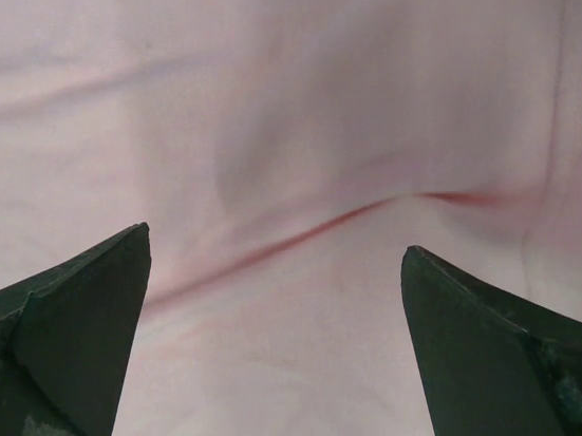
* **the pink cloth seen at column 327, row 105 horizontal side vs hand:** right
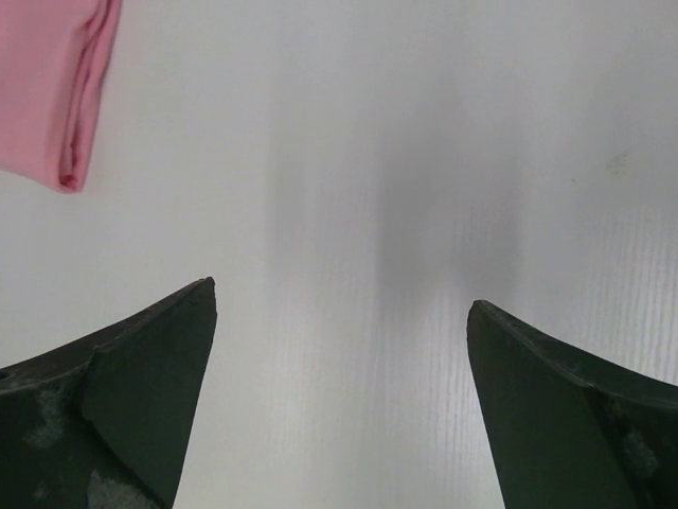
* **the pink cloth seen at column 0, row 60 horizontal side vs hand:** left
